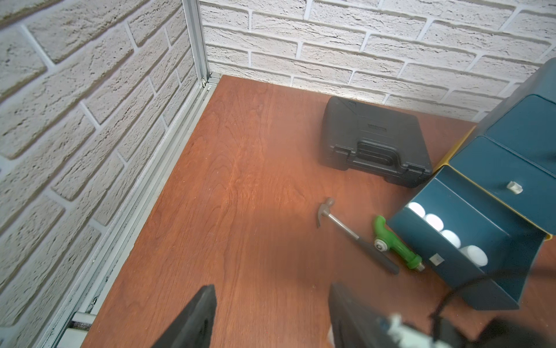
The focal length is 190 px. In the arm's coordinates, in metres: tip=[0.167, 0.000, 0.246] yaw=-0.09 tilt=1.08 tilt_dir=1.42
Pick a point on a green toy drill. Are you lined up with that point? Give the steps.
Green toy drill: at (390, 241)
Spot straight below the gripper: (256, 312)
Offset right in the picture ≈ 0.246 m
Offset up in the picture ≈ 0.104 m
Picture right, in the arm's axes = (cos(yaw), sin(yaw)) = (cos(-0.09), sin(-0.09)) = (0.996, -0.090)
Picture up, in the arm's axes = (-sin(yaw), cos(yaw)) = (0.090, 0.996)
Move = offset right × picture right + offset up × picture up = 0.246 × (0.996, -0.090) + 0.104 × (0.090, 0.996) = (0.254, 0.081) m
Goal = tip + move = (0.167, 0.000) + (0.254, 0.081) = (0.421, 0.081) m
Length of the move = √(0.254² + 0.081²) = 0.267 m
Lined up (within 0.02 m)? 0.267 ≥ 0.02, so no
